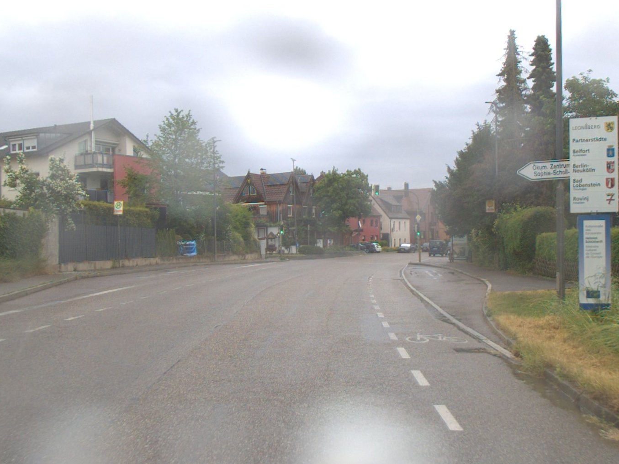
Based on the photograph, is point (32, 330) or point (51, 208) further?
point (51, 208)

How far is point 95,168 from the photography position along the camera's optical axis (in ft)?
192

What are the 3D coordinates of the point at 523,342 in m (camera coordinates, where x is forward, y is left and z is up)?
(9.97, -2.92, -1.43)

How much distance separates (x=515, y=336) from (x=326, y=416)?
18.0ft

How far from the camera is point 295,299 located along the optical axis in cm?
2089

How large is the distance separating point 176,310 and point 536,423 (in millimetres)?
11629

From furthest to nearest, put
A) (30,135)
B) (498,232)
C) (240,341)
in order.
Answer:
1. (30,135)
2. (498,232)
3. (240,341)

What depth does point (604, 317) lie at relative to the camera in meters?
8.42

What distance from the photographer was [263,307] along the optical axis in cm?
1822

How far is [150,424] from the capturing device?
6.51 m

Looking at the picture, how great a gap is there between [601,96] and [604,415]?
31.5 metres

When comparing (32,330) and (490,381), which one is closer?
(490,381)

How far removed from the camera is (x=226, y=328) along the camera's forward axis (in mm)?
13830

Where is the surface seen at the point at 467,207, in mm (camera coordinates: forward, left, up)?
(38411, -8268, 1227)

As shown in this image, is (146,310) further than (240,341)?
Yes

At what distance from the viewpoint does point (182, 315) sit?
1614cm

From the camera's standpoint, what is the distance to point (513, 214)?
34609mm

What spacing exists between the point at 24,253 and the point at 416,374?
2218cm

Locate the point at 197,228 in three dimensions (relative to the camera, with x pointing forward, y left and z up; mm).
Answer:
(52618, 7982, 243)

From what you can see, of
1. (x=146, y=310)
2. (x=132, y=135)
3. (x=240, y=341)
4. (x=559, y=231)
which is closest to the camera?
(x=240, y=341)

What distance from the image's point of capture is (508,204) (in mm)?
36466

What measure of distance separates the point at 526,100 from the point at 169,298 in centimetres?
3356

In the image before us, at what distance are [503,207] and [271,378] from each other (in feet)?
102
